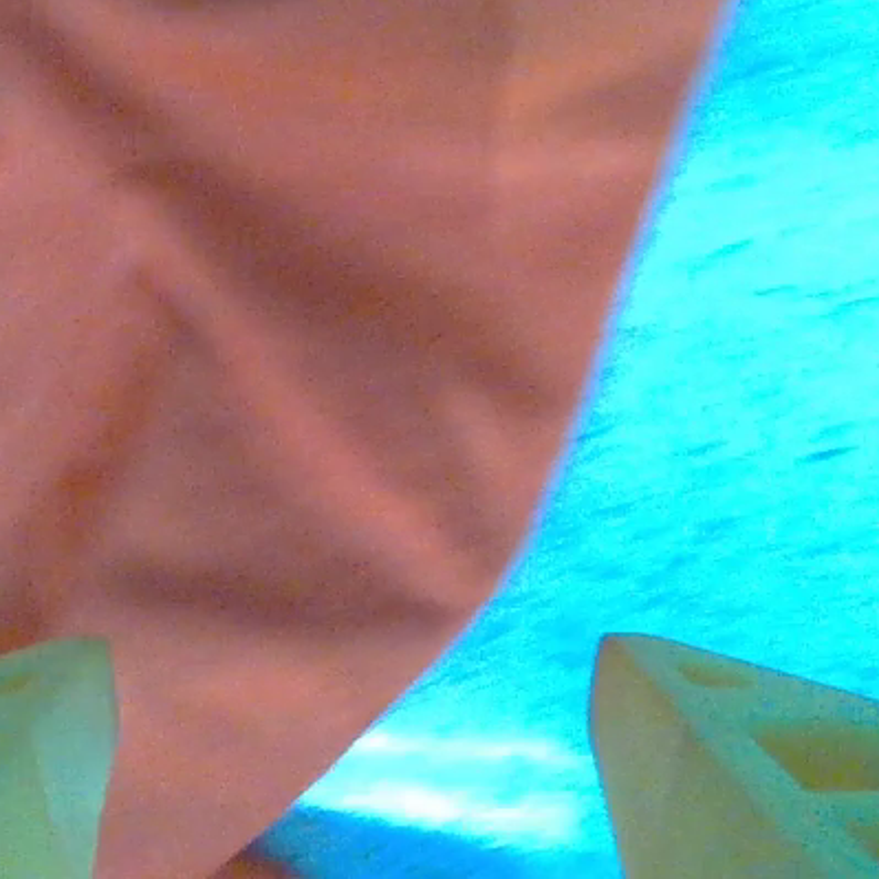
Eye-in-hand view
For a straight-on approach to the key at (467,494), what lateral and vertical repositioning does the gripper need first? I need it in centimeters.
Not in the image
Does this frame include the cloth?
Yep
